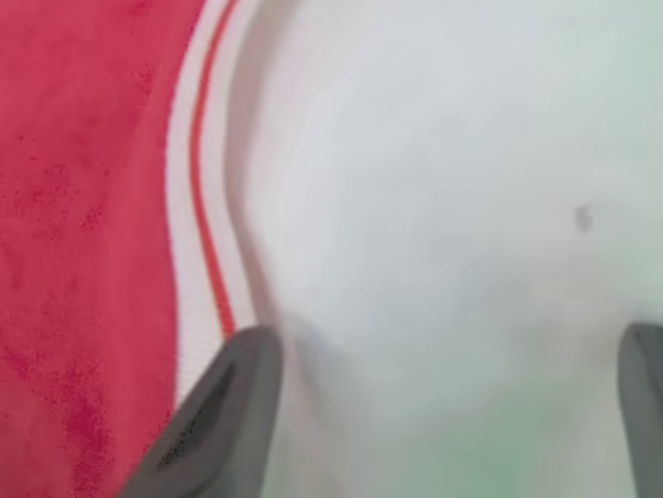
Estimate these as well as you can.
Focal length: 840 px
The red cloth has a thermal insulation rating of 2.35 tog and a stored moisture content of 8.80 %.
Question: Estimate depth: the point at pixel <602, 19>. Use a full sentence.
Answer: From where the picture was taken, the point at pixel <602, 19> is about 10.0 centimeters away.

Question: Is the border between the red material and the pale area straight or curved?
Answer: Gently curved

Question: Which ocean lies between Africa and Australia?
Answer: The Indian Ocean lies between Africa and Australia.

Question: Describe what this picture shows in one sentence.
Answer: A blurry close-up of red fabric with a white, red-striped edge beside a pale whitish surface, with two dark grey gripper fingers at the bottom.

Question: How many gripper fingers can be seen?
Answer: Two

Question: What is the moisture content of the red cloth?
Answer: 8.80 %

